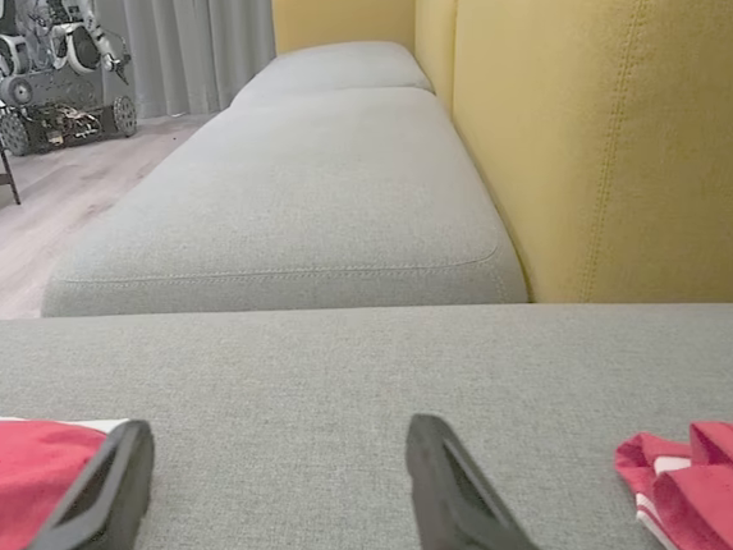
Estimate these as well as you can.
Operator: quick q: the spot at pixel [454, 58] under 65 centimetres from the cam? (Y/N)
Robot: N
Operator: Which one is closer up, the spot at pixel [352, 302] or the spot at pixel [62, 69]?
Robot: the spot at pixel [352, 302]
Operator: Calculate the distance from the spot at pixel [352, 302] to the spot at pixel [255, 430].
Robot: 35 centimetres
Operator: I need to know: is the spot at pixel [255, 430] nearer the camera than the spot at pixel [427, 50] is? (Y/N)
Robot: Y
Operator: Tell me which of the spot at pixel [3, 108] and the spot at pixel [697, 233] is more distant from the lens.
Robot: the spot at pixel [3, 108]
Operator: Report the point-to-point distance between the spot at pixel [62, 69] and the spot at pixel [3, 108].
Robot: 36 centimetres
